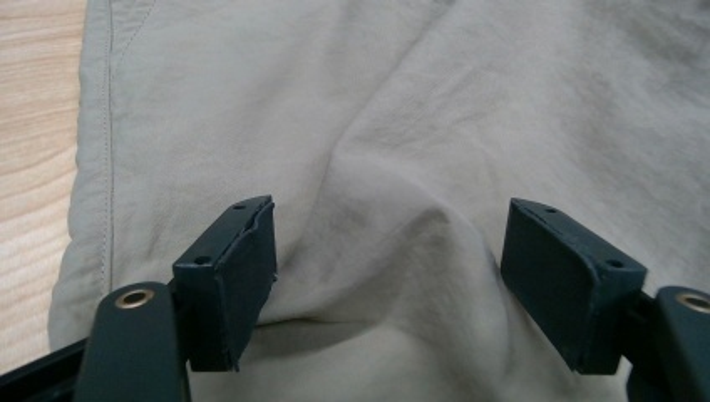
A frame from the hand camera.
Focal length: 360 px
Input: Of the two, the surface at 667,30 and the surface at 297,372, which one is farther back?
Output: the surface at 667,30
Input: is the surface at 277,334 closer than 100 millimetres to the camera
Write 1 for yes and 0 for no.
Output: 1
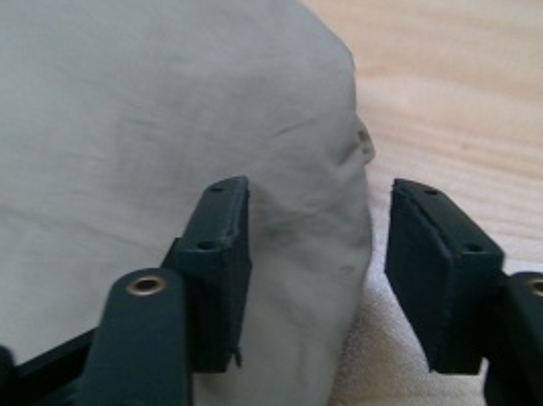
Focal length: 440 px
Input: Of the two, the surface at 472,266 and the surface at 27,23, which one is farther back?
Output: the surface at 27,23
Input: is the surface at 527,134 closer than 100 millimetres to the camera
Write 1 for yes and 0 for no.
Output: 0
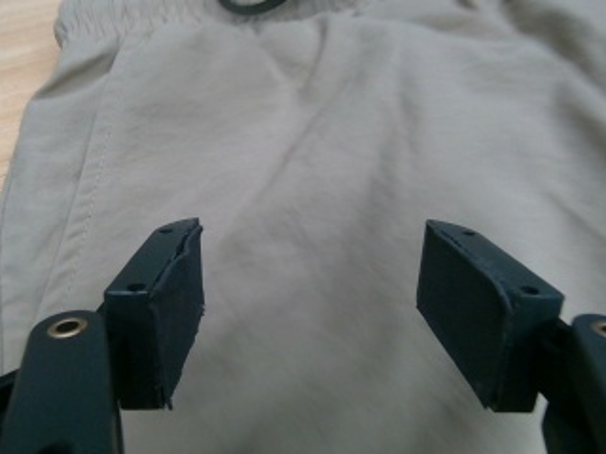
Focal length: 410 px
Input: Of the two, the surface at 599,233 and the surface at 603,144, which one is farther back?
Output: the surface at 603,144
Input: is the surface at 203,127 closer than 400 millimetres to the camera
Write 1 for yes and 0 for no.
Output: 1
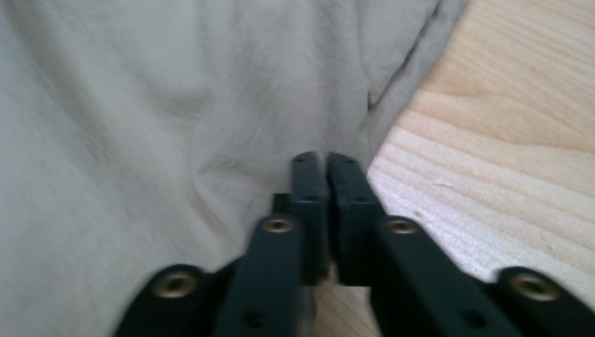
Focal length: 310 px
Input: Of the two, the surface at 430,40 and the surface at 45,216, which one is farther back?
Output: the surface at 430,40
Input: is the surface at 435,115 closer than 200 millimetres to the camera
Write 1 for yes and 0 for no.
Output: 1
